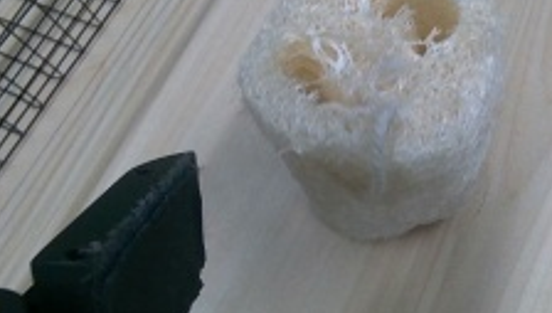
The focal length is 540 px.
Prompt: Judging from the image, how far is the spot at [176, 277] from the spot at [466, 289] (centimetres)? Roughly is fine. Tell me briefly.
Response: Roughly 12 centimeters.

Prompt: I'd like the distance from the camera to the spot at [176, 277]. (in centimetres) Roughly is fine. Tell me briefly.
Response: I'd estimate 9 centimeters.

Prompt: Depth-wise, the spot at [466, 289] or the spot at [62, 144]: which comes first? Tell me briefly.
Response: Going with the spot at [466, 289].

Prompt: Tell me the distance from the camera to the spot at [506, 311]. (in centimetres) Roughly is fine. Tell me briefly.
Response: Somewhere near 17 centimeters.

